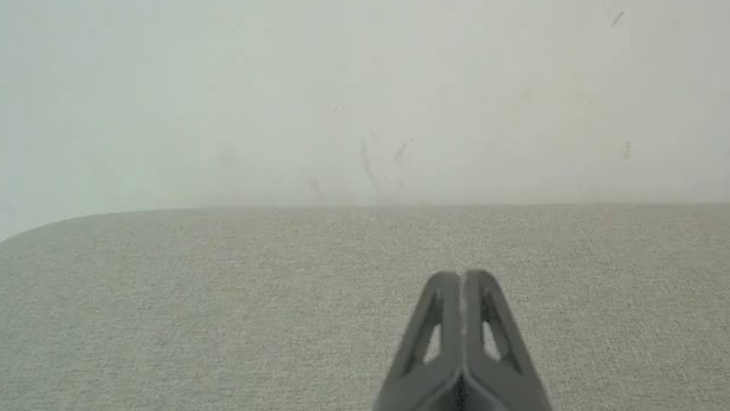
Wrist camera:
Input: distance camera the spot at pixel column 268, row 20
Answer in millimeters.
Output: 532 millimeters
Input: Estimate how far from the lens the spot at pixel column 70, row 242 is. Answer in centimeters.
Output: 46.7 centimeters
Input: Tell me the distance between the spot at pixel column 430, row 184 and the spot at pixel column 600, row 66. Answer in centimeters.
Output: 20.9 centimeters
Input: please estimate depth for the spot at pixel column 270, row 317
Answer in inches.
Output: 13.3 inches
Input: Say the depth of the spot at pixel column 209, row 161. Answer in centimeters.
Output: 62.8 centimeters
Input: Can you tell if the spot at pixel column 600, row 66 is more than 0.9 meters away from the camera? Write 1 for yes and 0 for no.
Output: 0
